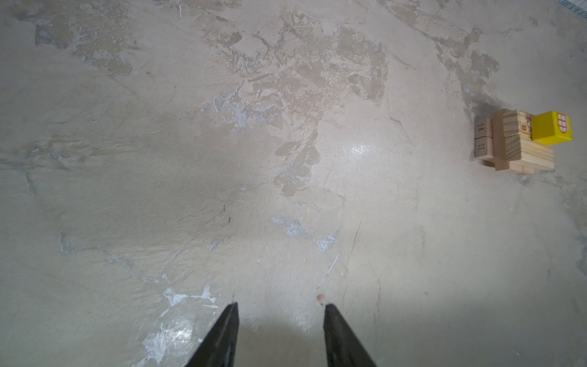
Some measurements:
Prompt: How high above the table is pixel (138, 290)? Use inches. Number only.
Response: 0

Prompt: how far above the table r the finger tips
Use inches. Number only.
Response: 4

